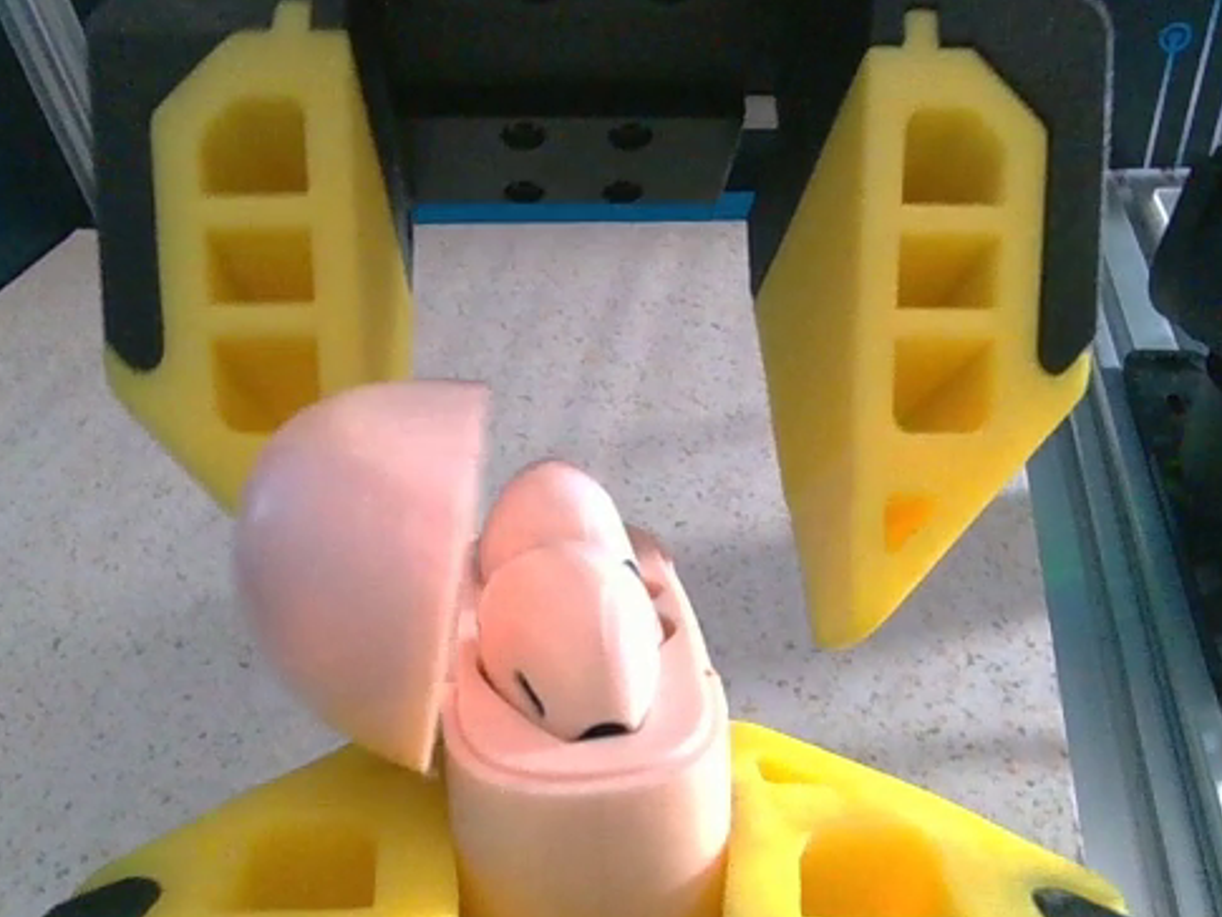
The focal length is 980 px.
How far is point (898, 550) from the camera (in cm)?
10.1
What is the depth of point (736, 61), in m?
0.134
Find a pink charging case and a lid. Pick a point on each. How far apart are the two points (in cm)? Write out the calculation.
Pink charging case: pixel (580, 875), depth ~ 6.1 cm
Lid: pixel (341, 560), depth ~ 6.1 cm
Difference in the image plane ~ 2.5 cm
Depth difference = 6.1 - 6.1 = 0.0 cm
Total distance = sqrt(difference in the image plane**2 + depth difference**2) = sqrt(2.5**2 + 0.0**2) = 2.5 cm
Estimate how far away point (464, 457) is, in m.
0.065
